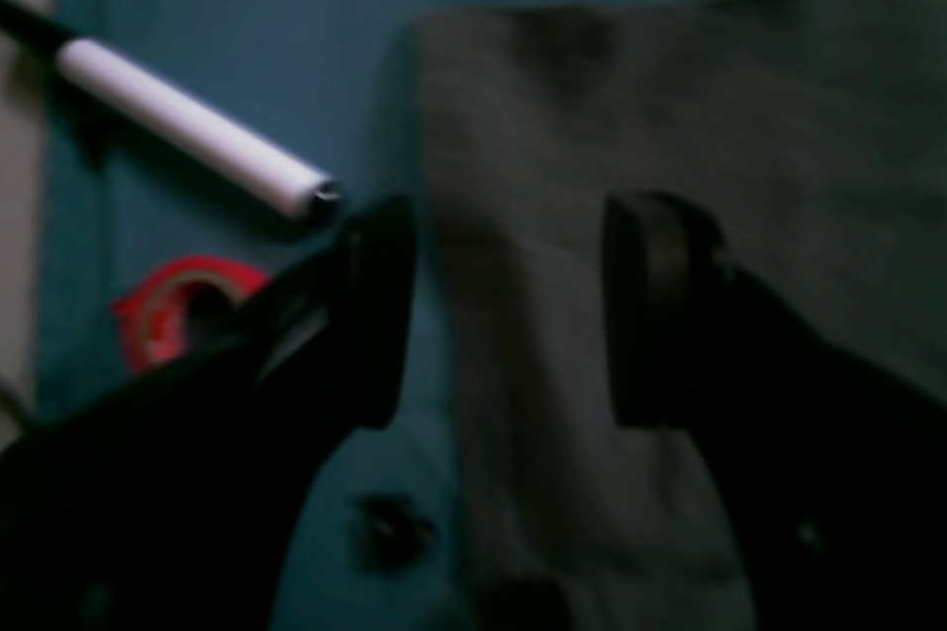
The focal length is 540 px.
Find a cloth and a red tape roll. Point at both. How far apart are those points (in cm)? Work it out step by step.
Cloth: pixel (895, 116), depth: about 18.0 cm
Red tape roll: pixel (155, 310), depth: about 17.3 cm
Difference across the image: about 25.1 cm
Depth difference = 18.0 - 17.3 = 0.7 cm
Total distance = sqrt(difference across the image^2 + depth difference^2) = sqrt(25.1^2 + 0.7^2) = 25.1 cm
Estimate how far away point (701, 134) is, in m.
0.183
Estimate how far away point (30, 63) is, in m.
0.206
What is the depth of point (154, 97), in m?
0.186
